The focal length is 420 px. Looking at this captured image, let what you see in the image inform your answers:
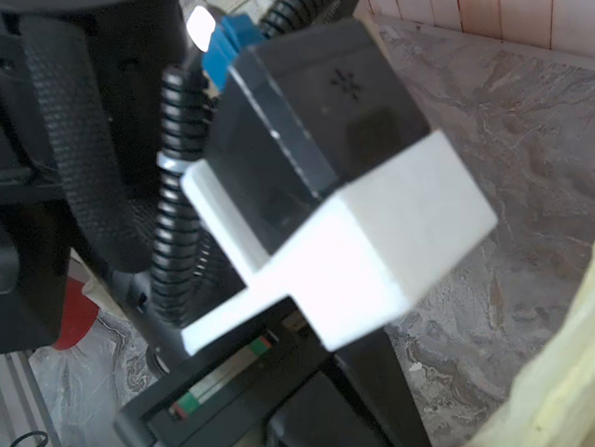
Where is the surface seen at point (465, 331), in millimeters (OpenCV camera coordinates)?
(158, 95, 367)

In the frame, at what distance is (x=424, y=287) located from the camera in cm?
6.3

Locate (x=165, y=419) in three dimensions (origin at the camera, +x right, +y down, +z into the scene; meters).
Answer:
(-0.032, 0.047, 0.111)

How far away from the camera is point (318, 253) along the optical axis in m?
0.07

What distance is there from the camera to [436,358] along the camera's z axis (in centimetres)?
36.9

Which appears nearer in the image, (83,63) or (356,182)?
(356,182)

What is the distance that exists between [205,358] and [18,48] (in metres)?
0.09

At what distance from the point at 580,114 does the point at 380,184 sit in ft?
1.54

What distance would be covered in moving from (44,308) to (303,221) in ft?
0.47

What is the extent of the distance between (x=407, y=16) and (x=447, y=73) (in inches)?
6.87

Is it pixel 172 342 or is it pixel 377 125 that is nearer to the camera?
pixel 377 125

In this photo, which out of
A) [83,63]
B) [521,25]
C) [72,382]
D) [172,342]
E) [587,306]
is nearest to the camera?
[587,306]

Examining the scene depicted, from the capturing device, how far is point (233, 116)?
7.5cm

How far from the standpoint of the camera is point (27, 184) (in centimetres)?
15.0

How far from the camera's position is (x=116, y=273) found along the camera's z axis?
0.529 feet

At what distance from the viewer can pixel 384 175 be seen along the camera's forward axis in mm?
67

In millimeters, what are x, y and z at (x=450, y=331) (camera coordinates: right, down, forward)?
(146, 97, 374)

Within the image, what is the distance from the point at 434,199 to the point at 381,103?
0.02 metres

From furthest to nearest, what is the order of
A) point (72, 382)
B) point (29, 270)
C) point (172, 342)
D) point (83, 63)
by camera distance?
point (72, 382), point (29, 270), point (172, 342), point (83, 63)

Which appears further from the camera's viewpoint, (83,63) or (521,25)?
(521,25)

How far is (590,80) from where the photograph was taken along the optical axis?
43.2 centimetres

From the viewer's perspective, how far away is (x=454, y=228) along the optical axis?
0.07m

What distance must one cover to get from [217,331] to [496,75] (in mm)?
520
